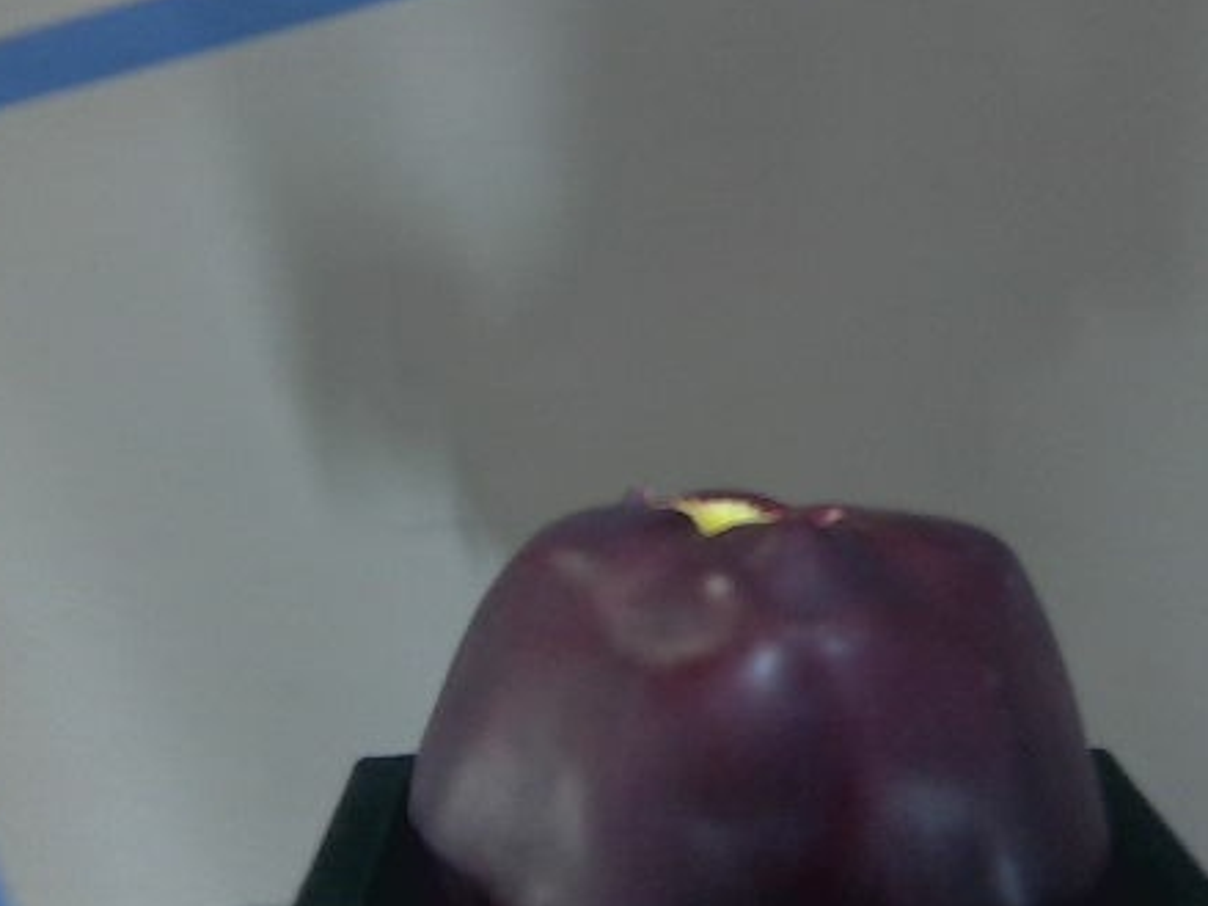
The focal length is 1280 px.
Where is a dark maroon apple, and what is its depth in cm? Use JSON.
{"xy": [736, 725], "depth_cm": 13.4}
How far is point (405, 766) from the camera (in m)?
0.145
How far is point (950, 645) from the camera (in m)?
0.147
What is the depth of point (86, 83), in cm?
19.2
